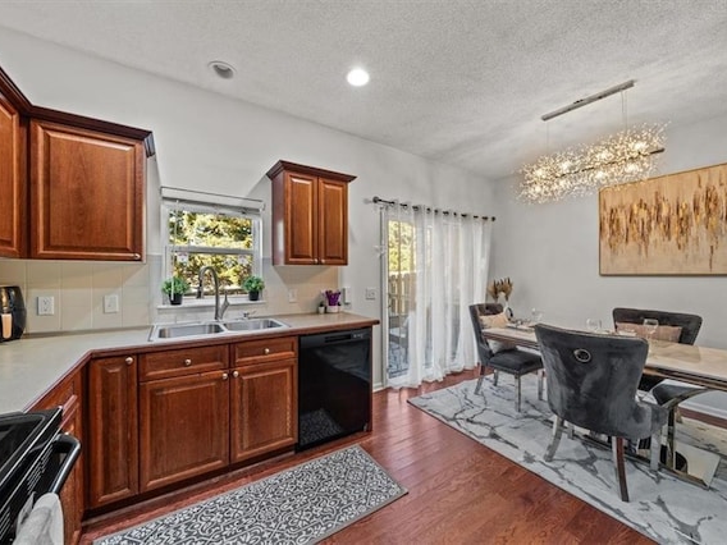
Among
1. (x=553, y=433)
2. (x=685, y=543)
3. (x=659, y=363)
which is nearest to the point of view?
(x=685, y=543)

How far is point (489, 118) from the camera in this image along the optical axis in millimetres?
2999

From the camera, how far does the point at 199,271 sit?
2494mm

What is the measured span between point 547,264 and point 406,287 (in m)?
2.05

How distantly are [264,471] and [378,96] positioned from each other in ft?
9.66

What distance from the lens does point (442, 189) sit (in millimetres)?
4158

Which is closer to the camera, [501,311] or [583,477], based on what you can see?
[583,477]

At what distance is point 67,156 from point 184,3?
1087 millimetres

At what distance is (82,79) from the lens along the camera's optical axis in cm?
204

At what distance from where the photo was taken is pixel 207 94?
249cm

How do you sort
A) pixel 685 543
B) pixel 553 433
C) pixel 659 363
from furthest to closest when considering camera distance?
pixel 553 433, pixel 659 363, pixel 685 543

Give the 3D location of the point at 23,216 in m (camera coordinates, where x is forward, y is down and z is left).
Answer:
(1.61, -0.30, 1.85)

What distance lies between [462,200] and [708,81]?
2338 mm

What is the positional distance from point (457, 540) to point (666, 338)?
238 centimetres

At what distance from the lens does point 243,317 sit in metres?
2.57

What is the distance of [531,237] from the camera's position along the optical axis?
4418 millimetres

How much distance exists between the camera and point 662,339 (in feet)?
8.68

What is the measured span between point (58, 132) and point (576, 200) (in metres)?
4.90

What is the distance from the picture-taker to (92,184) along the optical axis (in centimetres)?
178

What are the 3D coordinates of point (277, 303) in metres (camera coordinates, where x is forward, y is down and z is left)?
(2.80, 0.28, 0.79)

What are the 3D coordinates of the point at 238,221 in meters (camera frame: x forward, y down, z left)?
(2.68, -0.44, 1.10)

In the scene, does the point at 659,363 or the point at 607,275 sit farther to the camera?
the point at 607,275
